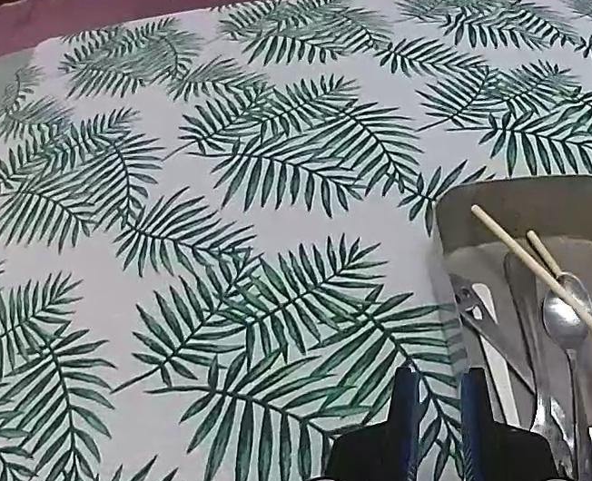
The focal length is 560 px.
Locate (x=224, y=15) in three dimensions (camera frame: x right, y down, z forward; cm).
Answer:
(-9.8, -26.9, 64.1)

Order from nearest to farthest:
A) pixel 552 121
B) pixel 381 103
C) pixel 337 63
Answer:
1. pixel 552 121
2. pixel 381 103
3. pixel 337 63

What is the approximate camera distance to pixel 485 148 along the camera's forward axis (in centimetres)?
41.1

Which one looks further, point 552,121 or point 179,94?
point 179,94

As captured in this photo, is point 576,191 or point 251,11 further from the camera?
point 251,11

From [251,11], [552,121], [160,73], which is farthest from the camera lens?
[251,11]

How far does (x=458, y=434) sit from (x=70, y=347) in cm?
24.5

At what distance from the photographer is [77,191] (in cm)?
45.0

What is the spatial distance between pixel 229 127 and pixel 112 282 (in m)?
0.175

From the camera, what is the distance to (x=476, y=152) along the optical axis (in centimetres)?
40.9

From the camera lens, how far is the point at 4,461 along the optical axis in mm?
291

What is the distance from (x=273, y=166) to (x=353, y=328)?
0.162 meters

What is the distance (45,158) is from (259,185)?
0.230m

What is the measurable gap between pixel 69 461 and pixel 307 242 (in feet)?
0.674

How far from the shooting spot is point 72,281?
14.91 inches

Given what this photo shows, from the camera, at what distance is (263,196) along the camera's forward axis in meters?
0.408

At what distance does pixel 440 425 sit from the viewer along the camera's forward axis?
26.8 cm

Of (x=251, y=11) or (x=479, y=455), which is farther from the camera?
(x=251, y=11)

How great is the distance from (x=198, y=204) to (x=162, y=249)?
0.046 m

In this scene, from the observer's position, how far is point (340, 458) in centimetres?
9.3

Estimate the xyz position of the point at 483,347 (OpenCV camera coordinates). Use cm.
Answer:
(10.0, 5.9, 28.7)

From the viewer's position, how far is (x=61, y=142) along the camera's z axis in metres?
0.505

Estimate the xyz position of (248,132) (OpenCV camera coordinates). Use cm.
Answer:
(-4.2, -8.9, 46.4)
